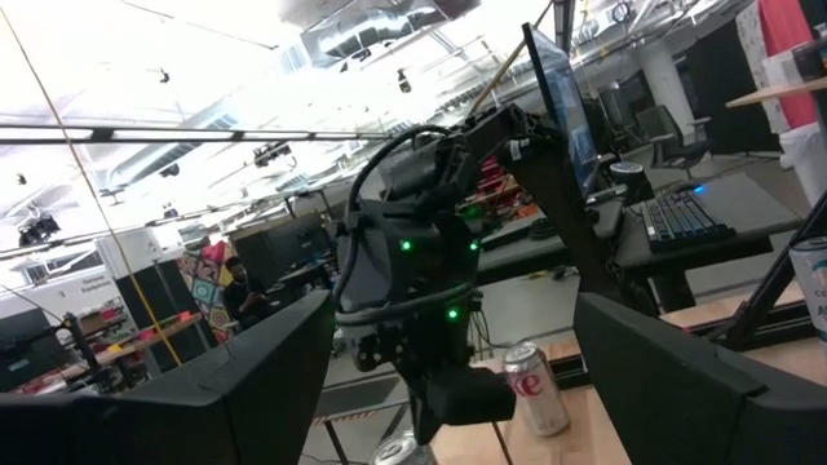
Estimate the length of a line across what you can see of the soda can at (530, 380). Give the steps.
Actual size ~ 13.3 cm
Endpoints: (517, 343), (551, 434)
Size in the image = sqrt((551 - 517)**2 + (434 - 343)**2) = 97 px
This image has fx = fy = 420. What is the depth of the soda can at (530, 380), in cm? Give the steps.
Distance = focal length * actual size / size in the image = 420 * 13.3 / 97 = 57.6 cm
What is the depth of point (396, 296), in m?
0.30
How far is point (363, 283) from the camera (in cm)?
30.5
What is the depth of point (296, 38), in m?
3.65
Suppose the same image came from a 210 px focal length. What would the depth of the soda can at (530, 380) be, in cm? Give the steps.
Distance = focal length * actual size / size in the image = 210 * 13.3 / 97 = 28.8 cm
